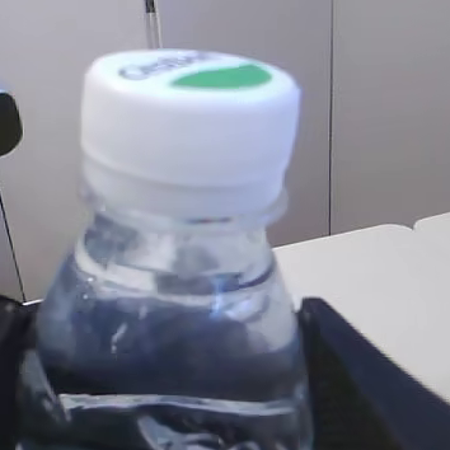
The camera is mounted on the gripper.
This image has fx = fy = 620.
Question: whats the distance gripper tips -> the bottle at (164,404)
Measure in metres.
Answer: 0.025 metres

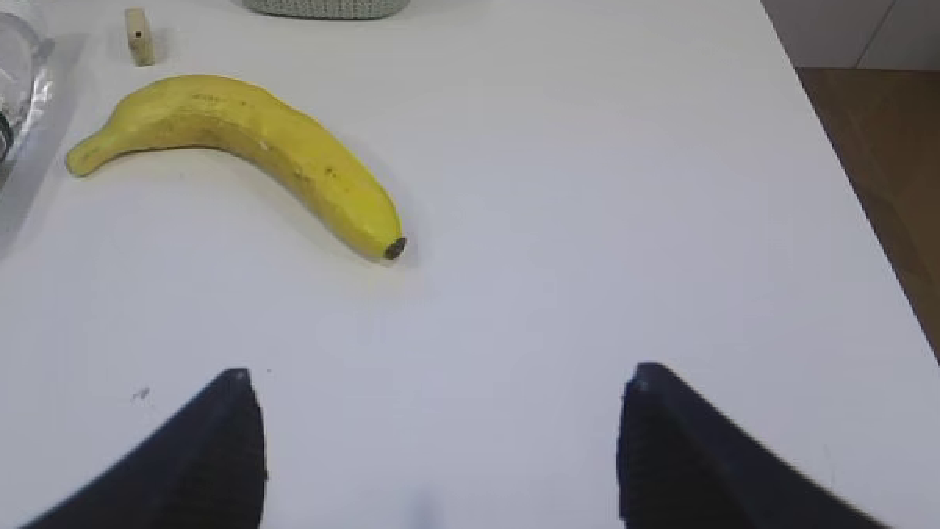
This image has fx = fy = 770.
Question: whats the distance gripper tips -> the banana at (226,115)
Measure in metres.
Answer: 0.336 metres

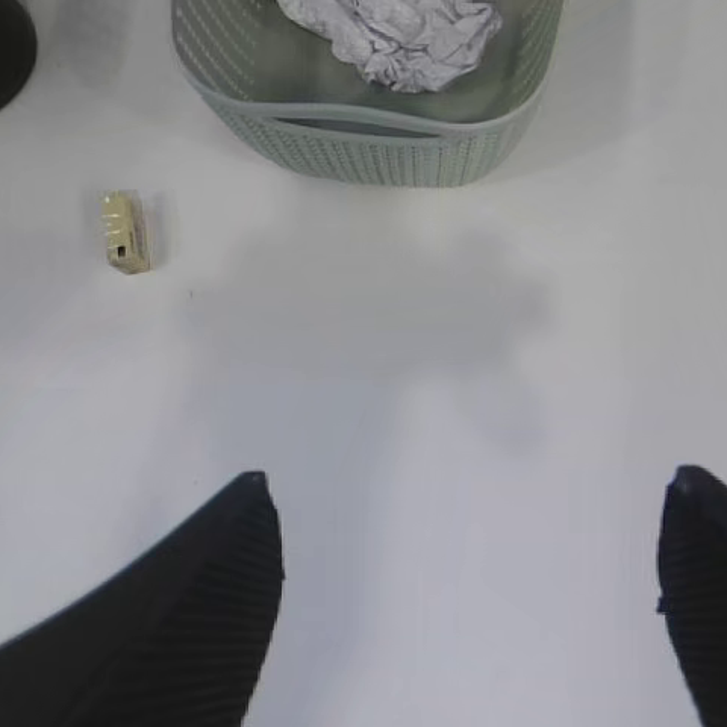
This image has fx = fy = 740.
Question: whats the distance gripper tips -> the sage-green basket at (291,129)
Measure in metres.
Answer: 0.208 metres

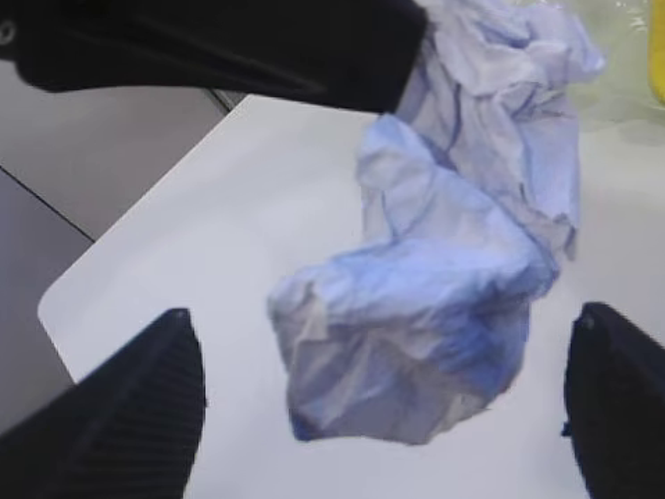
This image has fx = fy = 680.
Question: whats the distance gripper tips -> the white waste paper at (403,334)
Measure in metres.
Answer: 0.019 metres

